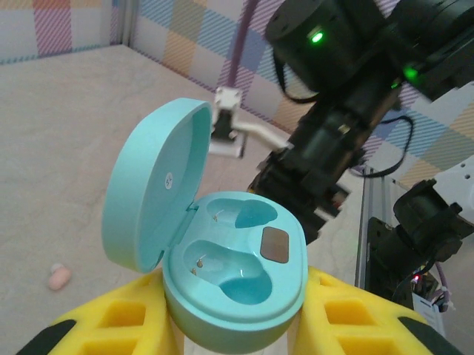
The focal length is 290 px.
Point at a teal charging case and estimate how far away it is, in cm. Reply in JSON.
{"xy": [231, 248], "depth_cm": 8.4}
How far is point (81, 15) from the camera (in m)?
0.66
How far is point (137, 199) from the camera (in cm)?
6.1
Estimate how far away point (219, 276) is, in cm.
8.0
